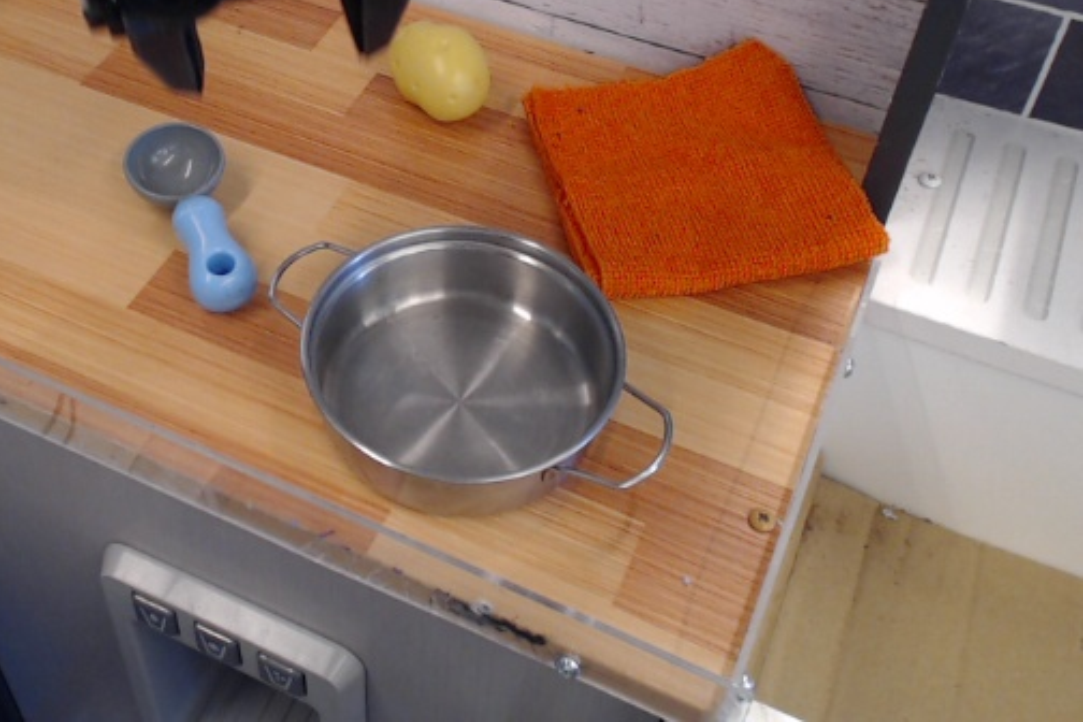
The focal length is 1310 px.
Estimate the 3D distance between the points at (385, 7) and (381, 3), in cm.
0.3
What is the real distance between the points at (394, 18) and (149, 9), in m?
0.071
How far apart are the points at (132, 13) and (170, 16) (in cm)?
1.0
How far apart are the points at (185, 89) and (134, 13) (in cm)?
4.5
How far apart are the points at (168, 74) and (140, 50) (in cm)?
1.9
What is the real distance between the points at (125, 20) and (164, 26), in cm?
1.0
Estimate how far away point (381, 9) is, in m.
0.369
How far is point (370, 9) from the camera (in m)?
0.367
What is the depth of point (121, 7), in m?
0.347
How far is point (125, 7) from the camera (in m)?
0.347
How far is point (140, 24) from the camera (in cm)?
34.6
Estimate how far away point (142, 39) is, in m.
0.350
